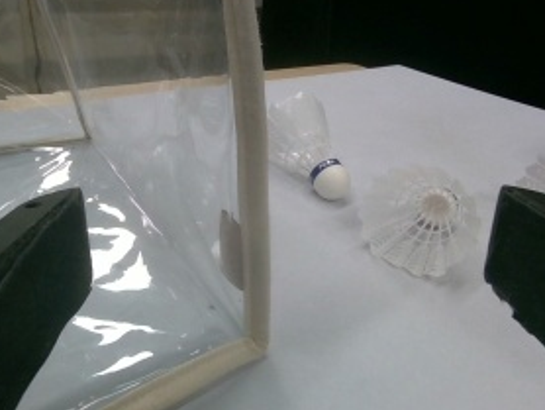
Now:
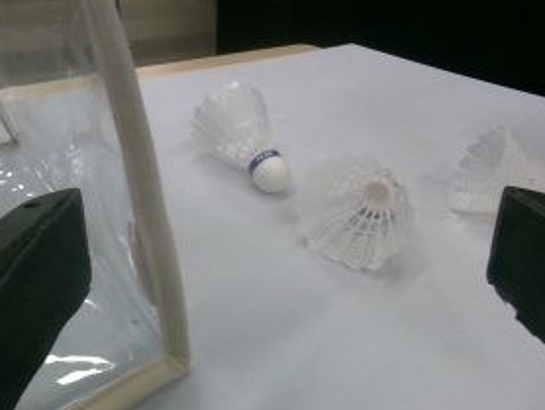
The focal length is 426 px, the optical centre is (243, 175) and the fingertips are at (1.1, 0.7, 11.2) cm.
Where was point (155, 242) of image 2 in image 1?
[253, 227]
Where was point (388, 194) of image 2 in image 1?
[448, 206]
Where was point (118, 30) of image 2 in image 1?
[255, 30]
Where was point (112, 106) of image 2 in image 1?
[235, 98]
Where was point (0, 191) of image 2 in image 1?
[71, 183]
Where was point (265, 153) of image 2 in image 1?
[328, 161]
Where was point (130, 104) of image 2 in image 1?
[254, 97]
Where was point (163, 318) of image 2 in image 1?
[249, 302]
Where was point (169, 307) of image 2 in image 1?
[256, 290]
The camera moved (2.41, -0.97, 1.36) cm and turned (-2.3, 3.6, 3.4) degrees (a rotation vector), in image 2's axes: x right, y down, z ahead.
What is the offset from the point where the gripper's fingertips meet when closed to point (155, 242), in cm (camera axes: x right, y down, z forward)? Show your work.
Match in image 1: (253, 227)
Lens distortion: small
Without the rotation = (253, 227) rotated by (2.3, -3.6, -3.4) degrees = (229, 210)
Disparity in x = 229 - 155 = 74 px
Pixels from centre = 229 - 243 = -14 px
Depth = (focal length * move right - pixels from centre * move ahead) / disparity = (426 * 2.41 - (-14) * 1.36) / 74 = (1026.66 - (-19.04)) / 74 = 1045.7 / 74 = 14.1 cm
Right of the camera = (x - centre x) * depth / focal length = (155 - 243) * 14.1 / 426 = -2.9 cm
Down from the camera = (y - centre y) * depth / focal length = (242 - 175) * 14.1 / 426 = 2.2 cm
Offset = (right, down, depth) - fingertips = (-2.9, 2.2, 14.1) - (1.1, 0.7, 11.2) = (-4.0, 1.5, 2.9) cm
Between the fingers? no
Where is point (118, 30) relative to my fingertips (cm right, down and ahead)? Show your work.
Match in image 1: (255, 30)
Lens distortion: small
Without the rotation = (255, 30) rotated by (2.3, -3.6, -3.4) degrees = (219, 11)
Disparity in x = 219 - 118 = 101 px
Pixels from centre = 219 - 243 = -24 px
Depth = (focal length * move right - pixels from centre * move ahead) / disparity = (426 * 2.41 - (-24) * 1.36) / 101 = (1026.66 - (-32.64)) / 101 = 1059.3 / 101 = 10.5 cm
Right of the camera = (x - centre x) * depth / focal length = (118 - 243) * 10.5 / 426 = -3.1 cm
Down from the camera = (y - centre y) * depth / focal length = (30 - 175) * 10.5 / 426 = -3.6 cm
Offset = (right, down, depth) - fingertips = (-3.1, -3.6, 10.5) - (1.1, 0.7, 11.2) = (-4.2, -4.3, -0.7) cm
Between the fingers? no
